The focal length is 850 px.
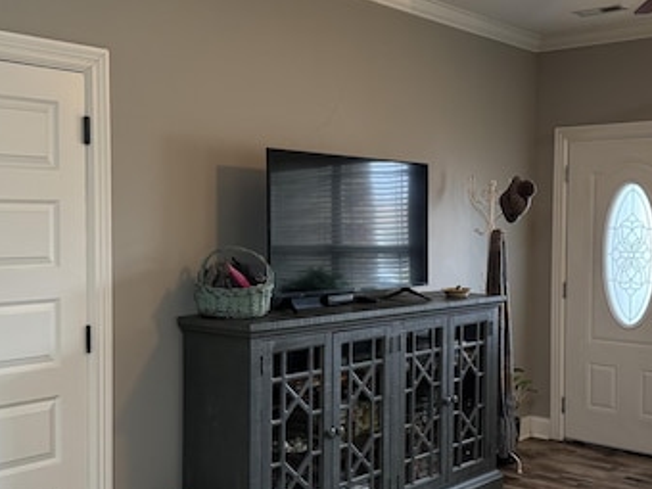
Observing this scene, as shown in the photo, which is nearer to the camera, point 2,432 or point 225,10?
point 2,432

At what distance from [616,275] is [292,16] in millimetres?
2755

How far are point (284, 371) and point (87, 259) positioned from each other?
2.86 ft

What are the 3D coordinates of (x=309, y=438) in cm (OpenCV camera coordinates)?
(-6, 81, 354)

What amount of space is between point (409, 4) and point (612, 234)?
2.02 metres

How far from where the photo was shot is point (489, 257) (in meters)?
5.01

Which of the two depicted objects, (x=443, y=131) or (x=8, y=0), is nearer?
(x=8, y=0)

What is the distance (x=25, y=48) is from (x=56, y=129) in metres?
0.30

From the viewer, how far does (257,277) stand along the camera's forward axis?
12.4ft

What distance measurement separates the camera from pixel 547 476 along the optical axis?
4884mm

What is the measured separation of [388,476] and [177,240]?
146 centimetres

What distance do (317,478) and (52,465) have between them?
1051 mm

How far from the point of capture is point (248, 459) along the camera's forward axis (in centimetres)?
334

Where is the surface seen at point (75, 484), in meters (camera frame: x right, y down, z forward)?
(-0.95, 0.92, 3.34)

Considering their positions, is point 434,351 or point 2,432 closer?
point 2,432

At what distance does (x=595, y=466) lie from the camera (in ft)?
16.6

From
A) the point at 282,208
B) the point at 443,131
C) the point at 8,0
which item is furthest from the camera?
the point at 443,131

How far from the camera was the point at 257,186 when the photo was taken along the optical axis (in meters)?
3.94

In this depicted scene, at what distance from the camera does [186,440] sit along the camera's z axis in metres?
3.62

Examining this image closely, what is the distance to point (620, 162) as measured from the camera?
534 cm

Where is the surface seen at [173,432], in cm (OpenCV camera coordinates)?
(-63, 79, 362)

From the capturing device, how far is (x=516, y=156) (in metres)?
5.59

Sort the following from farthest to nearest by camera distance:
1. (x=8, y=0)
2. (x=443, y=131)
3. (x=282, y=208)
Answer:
(x=443, y=131) → (x=282, y=208) → (x=8, y=0)
